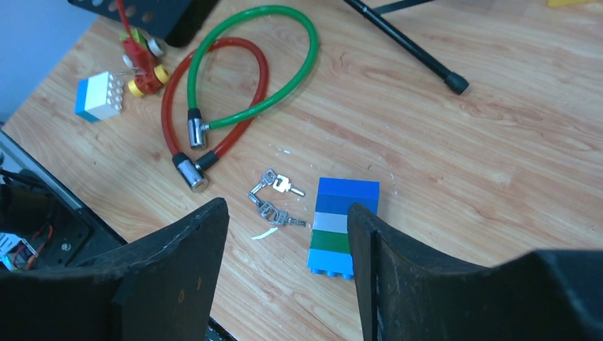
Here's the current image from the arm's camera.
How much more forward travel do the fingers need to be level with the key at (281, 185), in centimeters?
about 14.4 centimeters

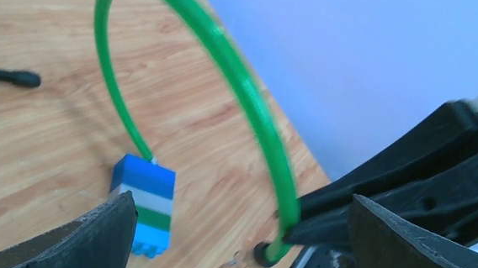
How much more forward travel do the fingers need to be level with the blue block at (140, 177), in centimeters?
about 15.6 centimeters

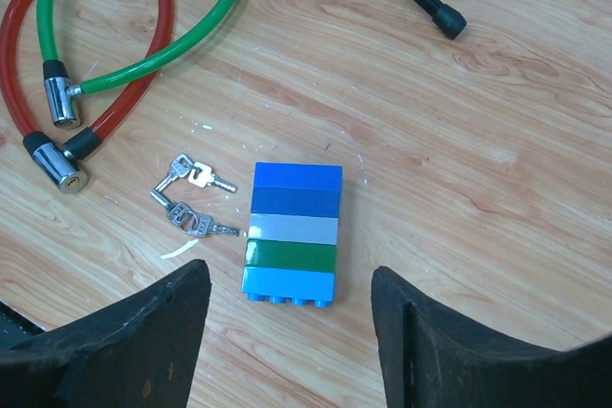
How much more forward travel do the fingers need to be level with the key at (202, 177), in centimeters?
about 15.8 centimeters

